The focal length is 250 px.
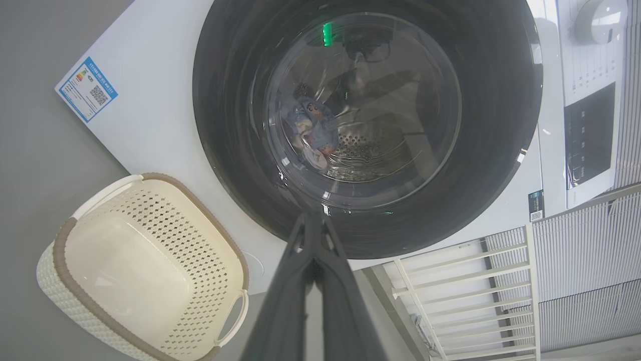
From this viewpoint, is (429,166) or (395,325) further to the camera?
(395,325)

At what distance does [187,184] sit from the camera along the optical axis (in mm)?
471

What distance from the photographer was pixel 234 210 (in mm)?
494

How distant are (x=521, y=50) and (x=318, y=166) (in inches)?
13.14

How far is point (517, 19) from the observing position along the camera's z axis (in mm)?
261

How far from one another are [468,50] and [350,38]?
0.506 ft

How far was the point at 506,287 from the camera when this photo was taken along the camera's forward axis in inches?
64.79

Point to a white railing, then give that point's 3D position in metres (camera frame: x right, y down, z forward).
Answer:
[465,281], at (0.982, 0.594, 1.642)

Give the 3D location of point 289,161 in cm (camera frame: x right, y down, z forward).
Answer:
(-5.7, -5.8, 44.4)

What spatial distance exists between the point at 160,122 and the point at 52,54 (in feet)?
0.729

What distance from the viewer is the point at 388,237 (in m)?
0.441

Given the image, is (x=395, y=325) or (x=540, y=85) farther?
(x=395, y=325)

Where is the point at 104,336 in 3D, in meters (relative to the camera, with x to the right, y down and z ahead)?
(-0.290, 0.191, 0.314)

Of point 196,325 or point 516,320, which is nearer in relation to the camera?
point 196,325

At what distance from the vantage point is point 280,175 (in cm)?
43.5

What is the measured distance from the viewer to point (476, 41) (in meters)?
0.285

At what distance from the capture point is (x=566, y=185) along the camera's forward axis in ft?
1.314

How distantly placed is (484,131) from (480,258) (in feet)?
5.084
